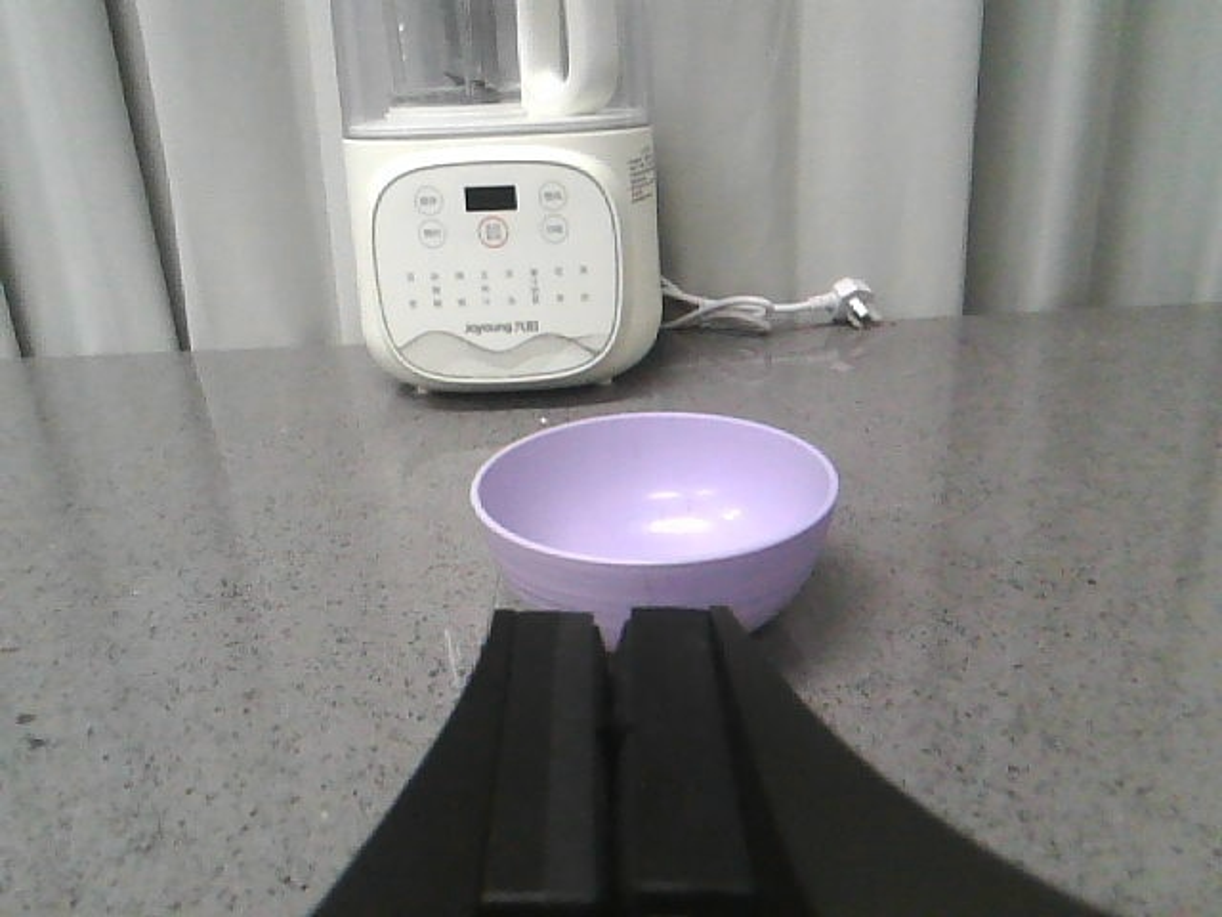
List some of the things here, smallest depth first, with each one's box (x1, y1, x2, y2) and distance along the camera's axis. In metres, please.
1. purple bowl: [470, 413, 838, 646], 0.394 m
2. white blender: [332, 0, 661, 390], 0.546 m
3. white curtain: [0, 0, 1222, 355], 0.724 m

